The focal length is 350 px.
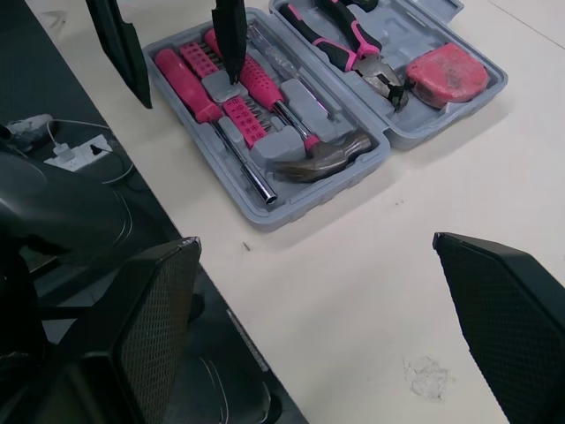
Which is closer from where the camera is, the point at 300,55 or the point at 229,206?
the point at 229,206

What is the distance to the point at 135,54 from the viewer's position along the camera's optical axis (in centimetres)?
20.5

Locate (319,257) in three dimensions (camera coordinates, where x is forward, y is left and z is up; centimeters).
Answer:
(23.8, -2.4, -3.0)

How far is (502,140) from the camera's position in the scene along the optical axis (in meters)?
0.29

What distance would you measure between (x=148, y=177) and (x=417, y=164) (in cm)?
20.9

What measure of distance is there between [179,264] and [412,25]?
1.129 ft

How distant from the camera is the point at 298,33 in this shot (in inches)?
12.42

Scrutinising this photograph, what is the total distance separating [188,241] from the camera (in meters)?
0.10

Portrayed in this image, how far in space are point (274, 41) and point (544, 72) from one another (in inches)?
10.09

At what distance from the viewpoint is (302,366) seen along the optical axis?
207mm

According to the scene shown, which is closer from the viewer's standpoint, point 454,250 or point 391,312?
point 454,250

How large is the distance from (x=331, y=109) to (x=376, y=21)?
12.7 cm

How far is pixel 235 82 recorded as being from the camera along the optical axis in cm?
28.0

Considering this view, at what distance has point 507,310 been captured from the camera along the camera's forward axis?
6.9 centimetres

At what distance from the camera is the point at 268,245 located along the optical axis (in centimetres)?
24.2

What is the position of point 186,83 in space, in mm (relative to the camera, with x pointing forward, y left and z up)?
(280, 79, 104)

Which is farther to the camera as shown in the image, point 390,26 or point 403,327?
point 390,26

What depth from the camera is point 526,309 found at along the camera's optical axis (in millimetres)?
63

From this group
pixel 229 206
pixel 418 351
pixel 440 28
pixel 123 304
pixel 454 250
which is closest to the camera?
pixel 123 304

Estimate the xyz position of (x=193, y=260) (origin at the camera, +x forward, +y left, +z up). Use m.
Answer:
(0.098, 0.025, -0.013)

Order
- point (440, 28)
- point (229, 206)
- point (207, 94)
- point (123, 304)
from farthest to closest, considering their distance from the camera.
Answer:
1. point (440, 28)
2. point (207, 94)
3. point (229, 206)
4. point (123, 304)

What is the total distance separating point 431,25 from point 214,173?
24.7 centimetres

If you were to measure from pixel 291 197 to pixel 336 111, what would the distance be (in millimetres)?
85
